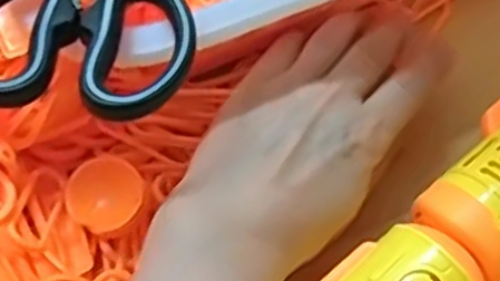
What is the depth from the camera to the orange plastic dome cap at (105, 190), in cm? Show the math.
Edge pixels: (64, 195), (144, 195)
Physical size across the line of sight ≈ 3.7 cm
Size in the image = 144 - 64 = 80 px
Focal length ≈ 800 px
Depth = focal length × physical size / size in the image = 800 × 3.7 / 80 = 37.0 cm
